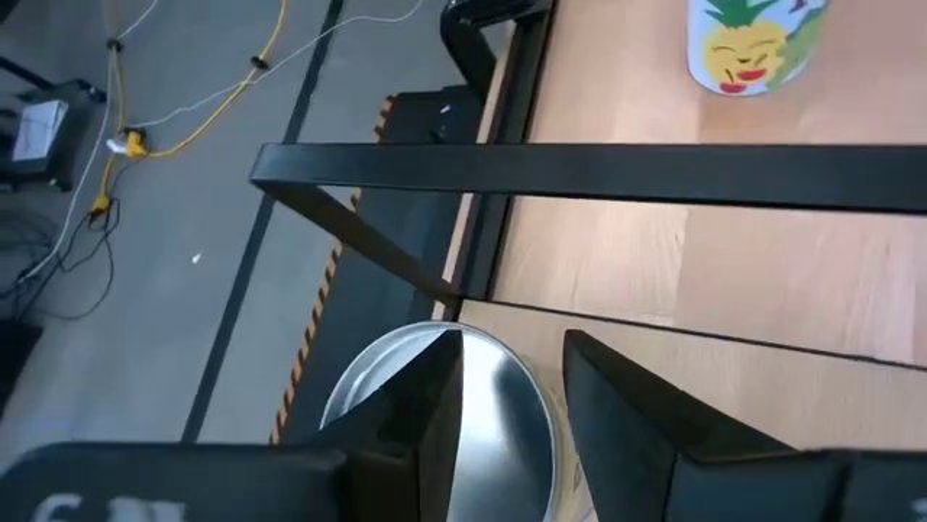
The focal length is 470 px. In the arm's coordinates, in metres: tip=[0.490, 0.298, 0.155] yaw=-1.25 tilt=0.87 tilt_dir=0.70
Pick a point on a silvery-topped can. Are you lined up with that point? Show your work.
Silvery-topped can: pixel (755, 36)
Going straight down, the gripper lands at: (609, 421)
Offset right in the picture: about 0.097 m
Offset up in the picture: about 0.162 m
Picture right, in the arm's axes = (cos(yaw), sin(yaw)) = (cos(-1.25), sin(-1.25)) = (0.315, -0.949)
Picture up, in the arm's axes = (-sin(yaw), cos(yaw)) = (0.949, 0.315)
Move = offset right * picture right + offset up * picture up = 0.097 * (0.315, -0.949) + 0.162 * (0.949, 0.315) = (0.184, -0.041) m
Goal = tip + move = (0.490, 0.298) + (0.184, -0.041) = (0.674, 0.257) m
Length of the move = sqrt(0.184^2 + (-0.041)^2) = 0.189 m
Lined up (within 0.02 m)? 0.189 >= 0.02, so no
